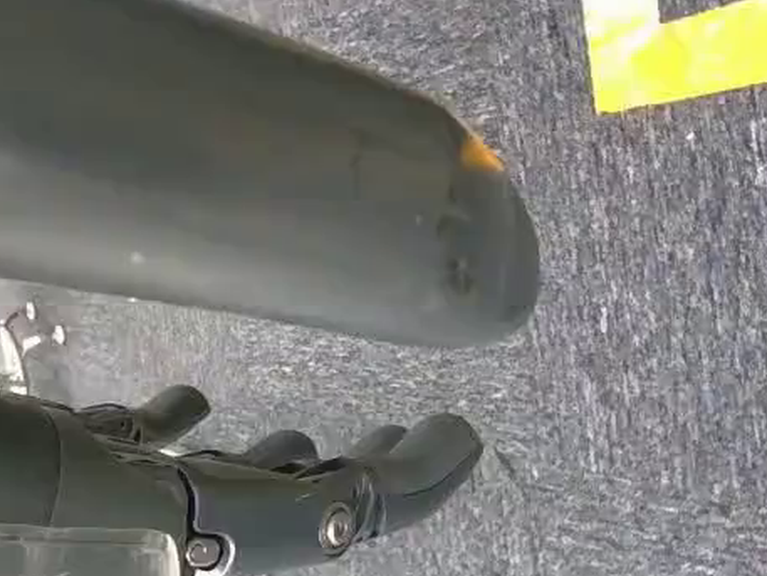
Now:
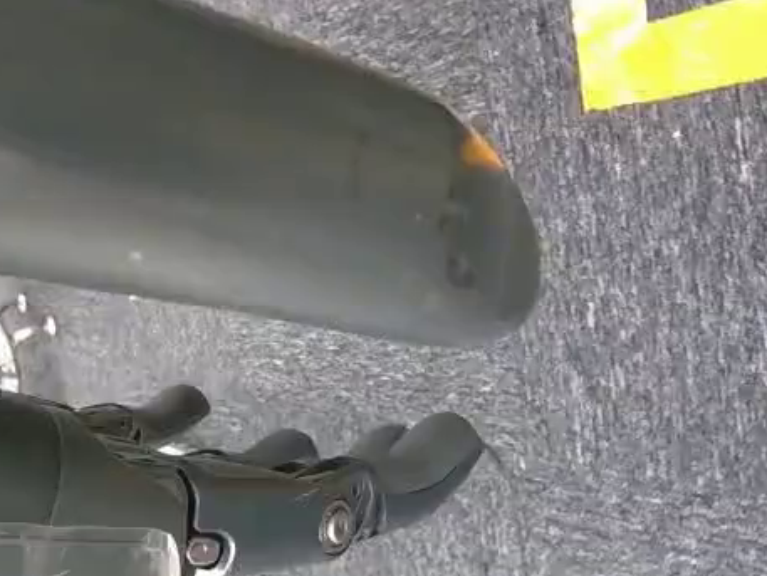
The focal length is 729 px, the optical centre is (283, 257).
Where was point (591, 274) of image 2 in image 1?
[604, 279]
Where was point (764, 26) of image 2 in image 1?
out of view
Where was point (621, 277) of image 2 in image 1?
[635, 282]
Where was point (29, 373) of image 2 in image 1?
[38, 381]
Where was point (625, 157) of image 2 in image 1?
[637, 159]
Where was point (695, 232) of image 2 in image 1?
[710, 235]
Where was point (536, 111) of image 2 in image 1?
[547, 115]
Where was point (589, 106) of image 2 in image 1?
[601, 109]
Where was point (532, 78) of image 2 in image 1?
[543, 81]
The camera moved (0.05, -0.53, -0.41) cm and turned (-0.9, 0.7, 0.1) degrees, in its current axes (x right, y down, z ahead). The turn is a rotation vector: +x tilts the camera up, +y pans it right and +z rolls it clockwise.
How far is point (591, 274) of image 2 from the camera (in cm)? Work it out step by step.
Same point in image 1: (604, 279)
Lens distortion: small
With the camera's turn undone = (604, 279) rotated by (0.9, -0.7, -0.1) degrees = (593, 267)
Parallax in y = 267 - 274 = -7 px, too small to triangulate
Estimated depth ≈ 56.7 cm
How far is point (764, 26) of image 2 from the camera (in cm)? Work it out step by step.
Same point in image 1: out of view, so can't triangulate
Estimated depth ≈ 46.0 cm
